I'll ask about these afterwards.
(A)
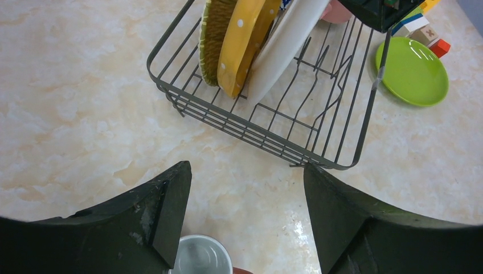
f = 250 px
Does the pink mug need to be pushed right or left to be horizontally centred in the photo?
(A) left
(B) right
A
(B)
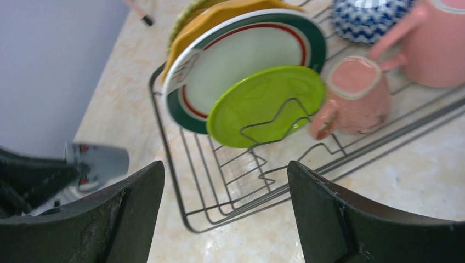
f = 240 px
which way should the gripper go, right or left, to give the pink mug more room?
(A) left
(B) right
A
